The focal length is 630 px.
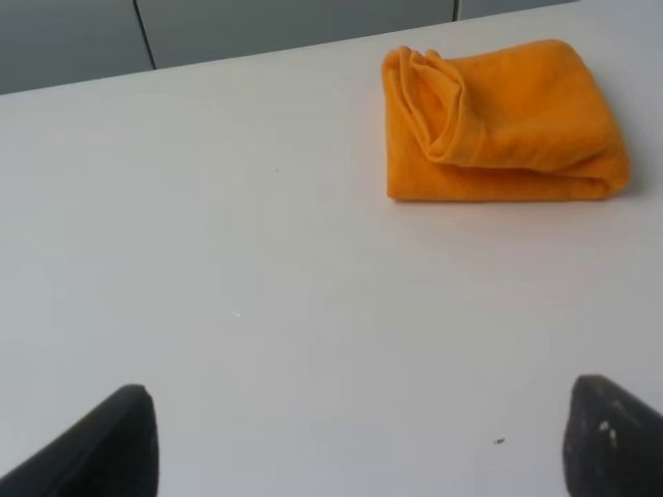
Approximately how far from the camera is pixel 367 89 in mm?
617

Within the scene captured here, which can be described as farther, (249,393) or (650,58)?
(650,58)

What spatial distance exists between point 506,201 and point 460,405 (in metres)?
0.19

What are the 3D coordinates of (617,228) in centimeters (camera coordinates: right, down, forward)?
(22.1, -1.3, 48.9)

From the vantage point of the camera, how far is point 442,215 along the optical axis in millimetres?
503

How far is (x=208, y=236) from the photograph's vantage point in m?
0.50

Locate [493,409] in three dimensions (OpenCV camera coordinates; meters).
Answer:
(0.101, 0.102, 0.394)

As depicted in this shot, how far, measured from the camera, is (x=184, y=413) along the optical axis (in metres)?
0.40

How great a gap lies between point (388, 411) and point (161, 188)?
0.27m

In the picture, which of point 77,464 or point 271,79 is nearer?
point 77,464

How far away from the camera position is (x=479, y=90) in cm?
51.8

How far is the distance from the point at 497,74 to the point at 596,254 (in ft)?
0.58

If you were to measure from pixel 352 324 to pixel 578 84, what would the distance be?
281 millimetres

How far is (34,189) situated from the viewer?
53.5 centimetres

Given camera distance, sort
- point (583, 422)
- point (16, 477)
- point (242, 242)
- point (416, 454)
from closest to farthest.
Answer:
1. point (16, 477)
2. point (583, 422)
3. point (416, 454)
4. point (242, 242)

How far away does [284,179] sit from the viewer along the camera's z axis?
21.14 inches

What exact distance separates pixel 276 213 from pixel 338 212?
51 millimetres

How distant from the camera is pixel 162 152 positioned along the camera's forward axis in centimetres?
56.3

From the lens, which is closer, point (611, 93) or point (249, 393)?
point (249, 393)

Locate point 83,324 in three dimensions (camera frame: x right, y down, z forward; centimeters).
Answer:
(-17.3, 5.5, 44.5)

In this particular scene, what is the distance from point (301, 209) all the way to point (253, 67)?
0.21 m

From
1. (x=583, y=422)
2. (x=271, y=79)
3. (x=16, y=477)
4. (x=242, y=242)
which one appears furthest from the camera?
(x=271, y=79)

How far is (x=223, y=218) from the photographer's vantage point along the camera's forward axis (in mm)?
508
